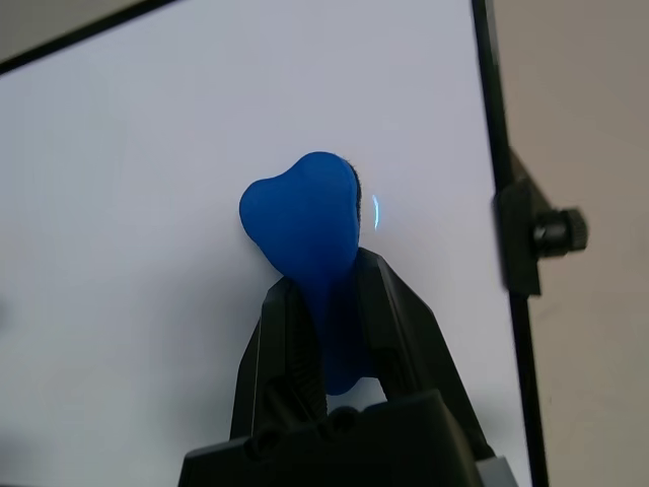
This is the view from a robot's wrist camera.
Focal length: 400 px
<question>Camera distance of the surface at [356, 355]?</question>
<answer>approx. 13.0 cm</answer>
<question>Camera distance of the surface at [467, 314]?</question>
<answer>approx. 16.0 cm</answer>
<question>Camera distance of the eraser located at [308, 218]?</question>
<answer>approx. 12.4 cm</answer>
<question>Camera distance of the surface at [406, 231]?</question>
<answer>approx. 16.3 cm</answer>
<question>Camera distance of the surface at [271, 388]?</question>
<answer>approx. 8.9 cm</answer>
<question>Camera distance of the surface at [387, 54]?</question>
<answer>approx. 16.0 cm</answer>
